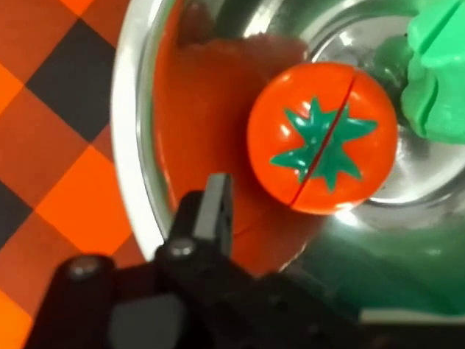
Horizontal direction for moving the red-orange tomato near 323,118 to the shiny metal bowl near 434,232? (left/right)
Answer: right
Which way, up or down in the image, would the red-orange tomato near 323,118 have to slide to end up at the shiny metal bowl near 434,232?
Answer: down
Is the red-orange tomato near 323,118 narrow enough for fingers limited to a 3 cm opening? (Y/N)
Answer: N
